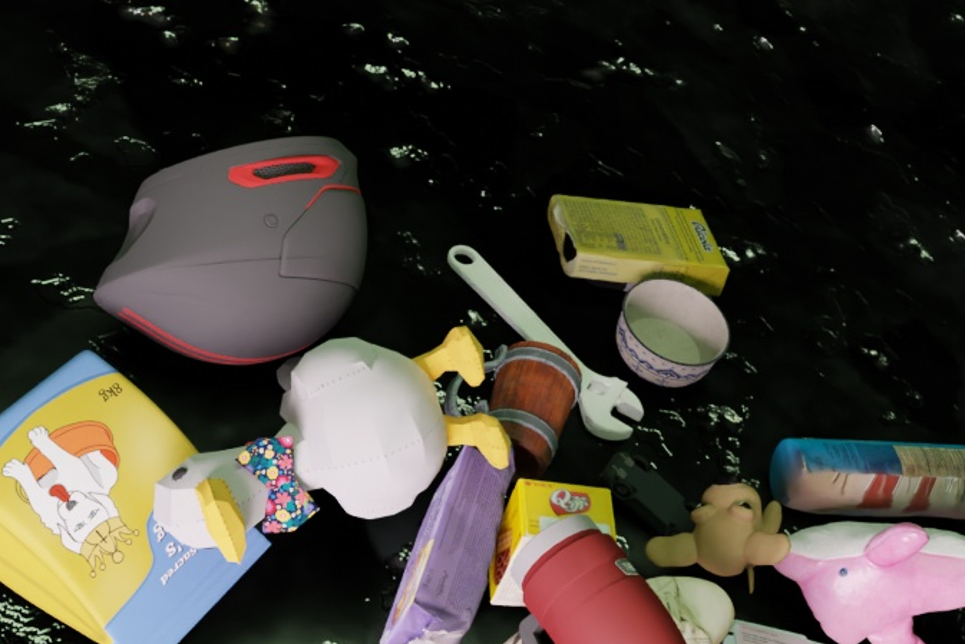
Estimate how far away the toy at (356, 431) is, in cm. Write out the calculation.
Edge pixels: (156, 485), (483, 381)
Actual size ≈ 26.6 cm
Apparent size = √((483 − 156)² + (485 − 381)²) = 343 px
Focal length ≈ 1320 px
Distance = focal length × actual size / apparent size = 1320 × 26.6 / 343 = 102.4 cm
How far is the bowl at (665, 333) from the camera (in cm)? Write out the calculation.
Edge pixels: (616, 333), (729, 333)
Actual size ≈ 11.5 cm
Apparent size = 729 − 616 = 113 px
Distance = focal length × actual size / apparent size = 1320 × 11.5 / 113 = 134.3 cm
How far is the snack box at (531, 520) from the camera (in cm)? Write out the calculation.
Edge pixels: (521, 479), (521, 606)
Actual size ≈ 10.8 cm
Apparent size = 606 − 479 = 127 px
Distance = focal length × actual size / apparent size = 1320 × 10.8 / 127 = 112.3 cm
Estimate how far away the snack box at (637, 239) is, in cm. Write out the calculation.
Edge pixels: (551, 236), (722, 254)
Actual size ≈ 18.4 cm
Apparent size = √((722 − 551)² + (254 − 236)²) = 172 px
Distance = focal length × actual size / apparent size = 1320 × 18.4 / 172 = 141.2 cm
